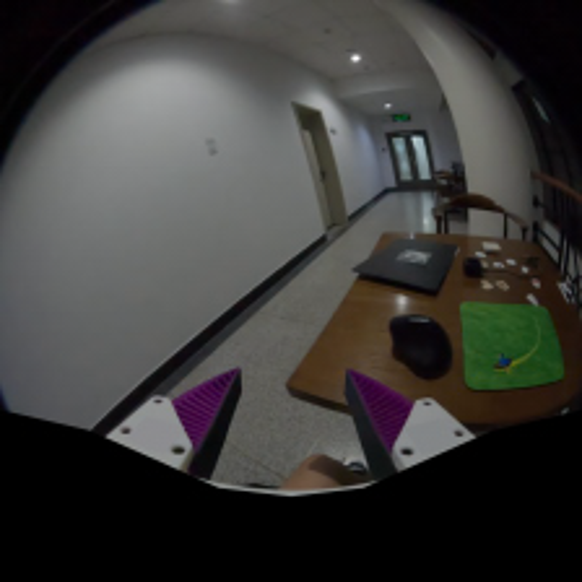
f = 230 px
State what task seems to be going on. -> The gripper is held open near a table of objects, perhaps about to handle something such as the mouse, but the exact task isn't clear.
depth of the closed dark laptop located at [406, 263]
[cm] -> Approximately 53.5 centimetres.
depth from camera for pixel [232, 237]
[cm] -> Its depth is about 187.2 centimetres.
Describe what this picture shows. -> A wide-angle view from a gripper with purple ridged fingers shows a wooden table holding a dark closed laptop, a black mouse, a green mat and small scattered pieces, beside a white-walled corridor.
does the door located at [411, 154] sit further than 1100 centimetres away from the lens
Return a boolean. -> False
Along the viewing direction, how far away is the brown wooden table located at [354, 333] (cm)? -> 38.9 centimetres, roughly.
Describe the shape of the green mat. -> The green mat is roughly square with rounded corners.
